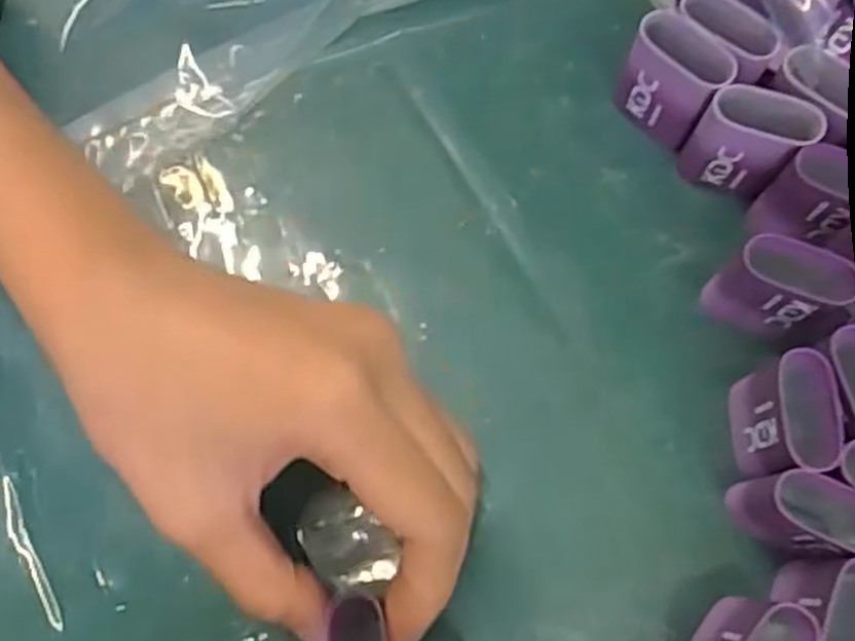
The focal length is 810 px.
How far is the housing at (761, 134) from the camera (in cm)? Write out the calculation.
Opposite edges: (782, 93), (722, 191)
Physical size ≈ 3.9 cm
Size in the image = √((782 − 722)² + (191 − 93)²) = 115 px
Distance = focal length × physical size / size in the image = 810 × 3.9 / 115 = 27.5 cm
